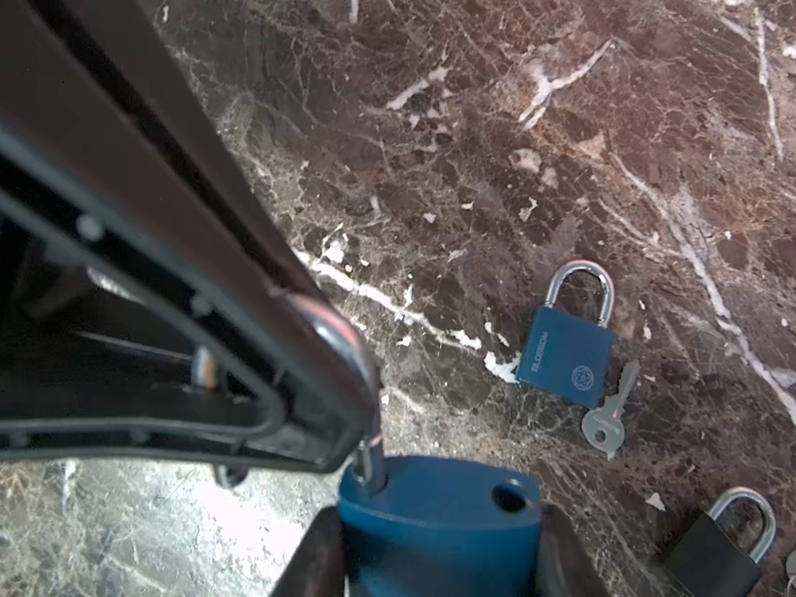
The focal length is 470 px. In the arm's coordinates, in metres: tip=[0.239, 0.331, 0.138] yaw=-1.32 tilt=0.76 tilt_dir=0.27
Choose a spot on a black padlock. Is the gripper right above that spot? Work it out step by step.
Black padlock: pixel (714, 561)
Spot straight below the gripper: (428, 532)
Gap right in the image ≈ 0.117 m
Gap up in the image ≈ -0.034 m
Image right, in the arm's axes = (cos(yaw), sin(yaw)) = (cos(-1.32), sin(-1.32)) = (0.248, -0.969)
Image up, in the arm's axes = (-sin(yaw), cos(yaw)) = (0.969, 0.248)
Move = gap right × image right + gap up × image up = 0.117 × (0.248, -0.969) + (-0.034) × (0.969, 0.248) = (-0.004, -0.122) m
Target = tip + move = (0.239, 0.331) + (-0.004, -0.122) = (0.235, 0.209) m
Distance to move = √((-0.004)² + (-0.122)²) = 0.122 m
Lined up (within 0.02 m)? 0.122 ≥ 0.02, so no
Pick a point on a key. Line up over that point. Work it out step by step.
Key: pixel (610, 409)
Spot straight below the gripper: (428, 532)
Gap right in the image ≈ 0.082 m
Gap up in the image ≈ 0.022 m
Image right, in the arm's axes = (cos(yaw), sin(yaw)) = (cos(-1.32), sin(-1.32)) = (0.248, -0.969)
Image up, in the arm's axes = (-sin(yaw), cos(yaw)) = (0.969, 0.248)
Move = gap right × image right + gap up × image up = 0.082 × (0.248, -0.969) + 0.022 × (0.969, 0.248) = (0.042, -0.074) m
Target = tip + move = (0.239, 0.331) + (0.042, -0.074) = (0.281, 0.257) m
Distance to move = √(0.042² + (-0.074)²) = 0.085 m
Lined up already (within 0.02 m)? 0.085 ≥ 0.02, so no
